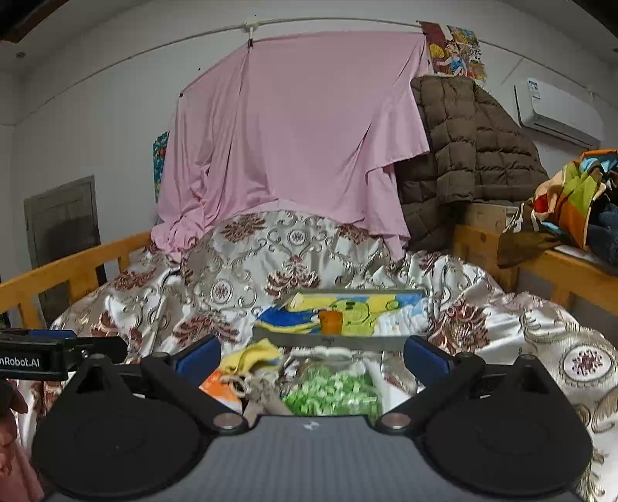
[INFO] z offset the pink sheet at (293, 131) from the grey-beige knotted cloth at (255, 388): 0.85 m
[INFO] camera depth of the yellow cloth at (253, 357): 0.42 m
[INFO] the grey tray at (340, 340) depth: 0.52 m
[INFO] camera depth of the spot at pixel (227, 380): 0.39 m
[INFO] the green-white patterned cloth at (334, 390) distance from lens: 0.37 m
[INFO] the spot at pixel (267, 206) camera depth: 1.04 m
